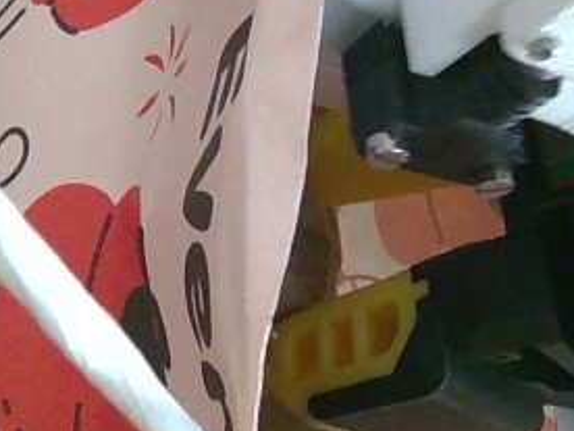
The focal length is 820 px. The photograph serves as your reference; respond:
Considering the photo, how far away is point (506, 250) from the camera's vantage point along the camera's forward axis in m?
0.144

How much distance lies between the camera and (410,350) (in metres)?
0.154

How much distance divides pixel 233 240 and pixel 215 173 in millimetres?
12

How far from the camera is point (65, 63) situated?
0.475 ft

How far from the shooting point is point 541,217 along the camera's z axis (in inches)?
5.64

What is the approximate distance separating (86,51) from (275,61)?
0.058 m

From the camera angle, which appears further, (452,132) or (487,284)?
(487,284)

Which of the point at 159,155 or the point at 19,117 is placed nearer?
the point at 159,155

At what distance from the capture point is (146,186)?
0.122m

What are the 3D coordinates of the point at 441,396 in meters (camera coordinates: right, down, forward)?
(0.028, 0.033, 0.149)

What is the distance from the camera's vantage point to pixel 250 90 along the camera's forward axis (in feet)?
0.317

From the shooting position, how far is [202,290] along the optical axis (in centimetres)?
10.2

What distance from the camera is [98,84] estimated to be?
0.450 ft

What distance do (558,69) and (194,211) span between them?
1.88 inches

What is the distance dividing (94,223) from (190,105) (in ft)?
0.099

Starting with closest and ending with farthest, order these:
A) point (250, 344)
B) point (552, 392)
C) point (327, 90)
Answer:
point (250, 344) → point (327, 90) → point (552, 392)

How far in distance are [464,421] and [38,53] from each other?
0.109m

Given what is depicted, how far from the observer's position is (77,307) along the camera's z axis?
0.228 feet

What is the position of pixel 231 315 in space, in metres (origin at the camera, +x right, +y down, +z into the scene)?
(-0.006, 0.011, 0.093)

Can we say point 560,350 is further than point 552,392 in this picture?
No

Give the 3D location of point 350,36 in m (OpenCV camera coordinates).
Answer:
(0.008, -0.022, 0.103)

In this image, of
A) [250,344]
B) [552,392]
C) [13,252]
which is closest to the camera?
[13,252]

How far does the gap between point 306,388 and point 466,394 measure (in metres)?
0.036
